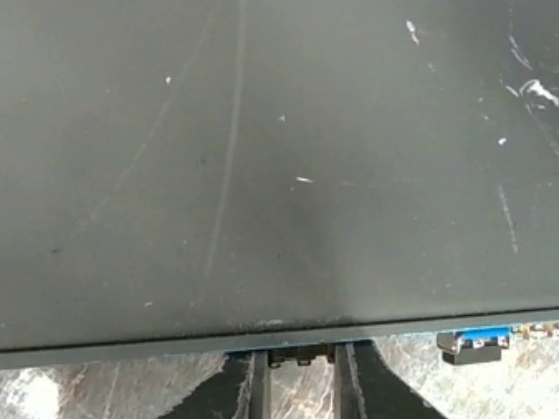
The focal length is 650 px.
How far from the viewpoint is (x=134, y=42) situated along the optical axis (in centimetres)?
11.0

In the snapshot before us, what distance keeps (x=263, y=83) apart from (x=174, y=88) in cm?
1.5

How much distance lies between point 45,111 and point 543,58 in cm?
9.4

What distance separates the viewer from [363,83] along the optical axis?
11.9 centimetres

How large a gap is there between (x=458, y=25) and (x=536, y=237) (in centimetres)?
4.4

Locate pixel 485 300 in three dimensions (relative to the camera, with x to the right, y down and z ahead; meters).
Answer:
(0.041, 0.018, 0.125)

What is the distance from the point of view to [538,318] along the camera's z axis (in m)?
0.128

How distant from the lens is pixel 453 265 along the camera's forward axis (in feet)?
0.404

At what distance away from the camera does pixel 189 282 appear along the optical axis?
0.112 metres

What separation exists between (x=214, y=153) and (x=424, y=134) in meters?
0.040

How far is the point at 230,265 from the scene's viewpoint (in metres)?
0.113

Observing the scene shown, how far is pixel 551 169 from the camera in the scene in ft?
0.421

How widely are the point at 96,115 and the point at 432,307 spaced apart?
7.0 cm

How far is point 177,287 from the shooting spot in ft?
0.365

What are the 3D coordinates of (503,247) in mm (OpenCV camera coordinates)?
(44, 7, 126)

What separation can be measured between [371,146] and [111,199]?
4.7cm

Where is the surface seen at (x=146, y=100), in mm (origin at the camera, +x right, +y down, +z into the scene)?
(-22, -18, 110)

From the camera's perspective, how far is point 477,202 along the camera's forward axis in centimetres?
12.4
